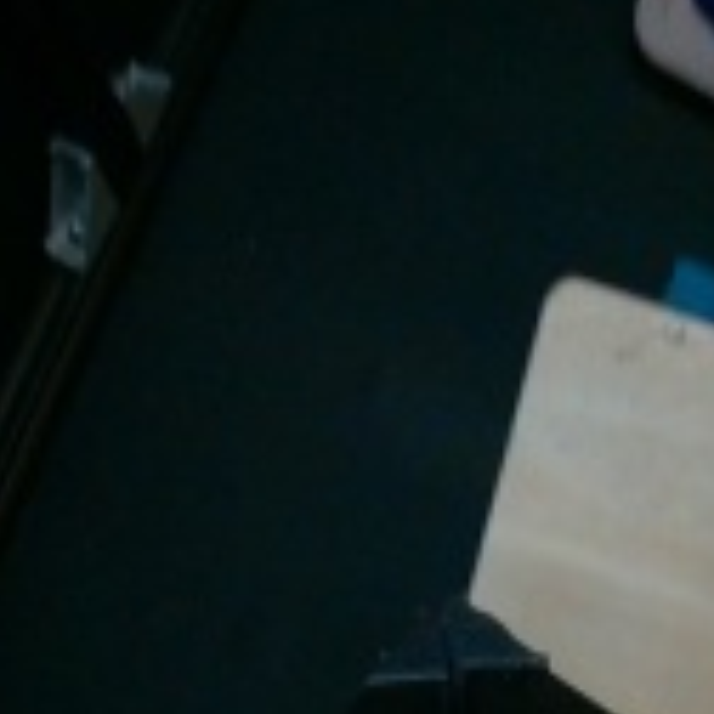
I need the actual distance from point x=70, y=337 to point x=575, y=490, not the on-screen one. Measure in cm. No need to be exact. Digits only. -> 24
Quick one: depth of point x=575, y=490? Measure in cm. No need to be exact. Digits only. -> 23
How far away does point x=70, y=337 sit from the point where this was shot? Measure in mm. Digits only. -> 383
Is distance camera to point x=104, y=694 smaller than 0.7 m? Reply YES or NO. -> YES
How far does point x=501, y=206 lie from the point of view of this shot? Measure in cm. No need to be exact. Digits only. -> 38
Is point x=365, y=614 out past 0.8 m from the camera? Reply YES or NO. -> NO
